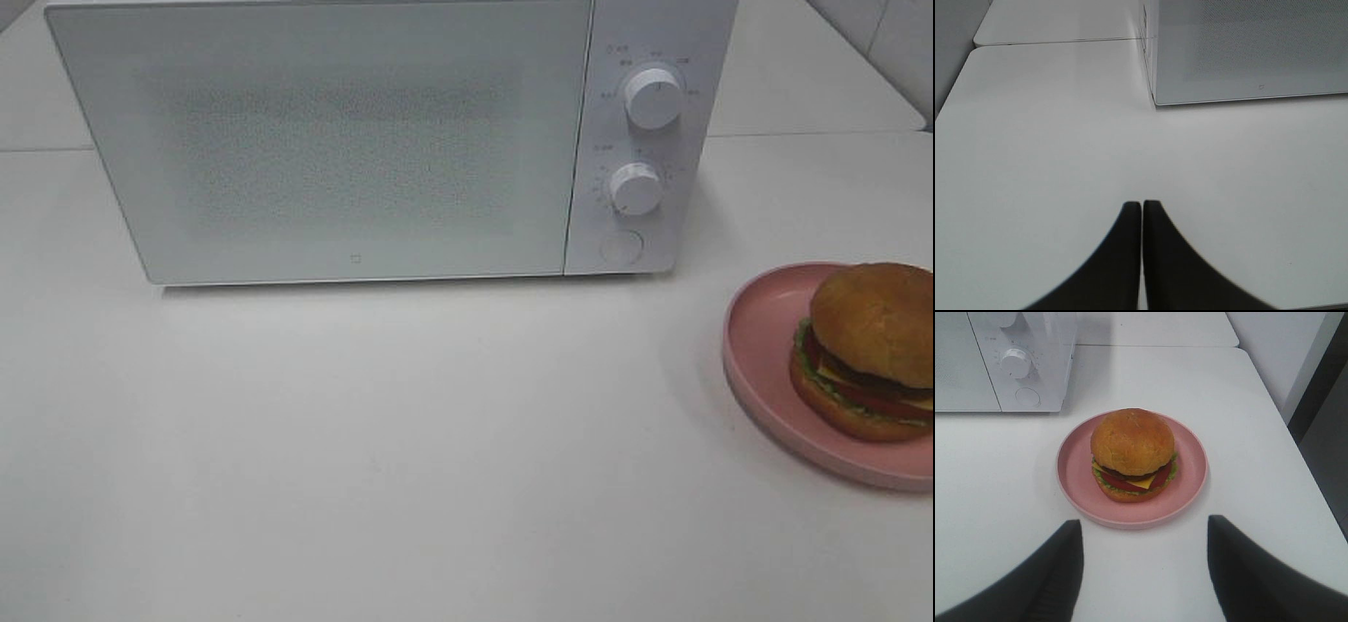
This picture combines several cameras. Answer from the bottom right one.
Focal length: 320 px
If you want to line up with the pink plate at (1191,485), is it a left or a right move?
My answer: right.
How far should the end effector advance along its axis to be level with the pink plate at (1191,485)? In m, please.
Looks like 0.290 meters.
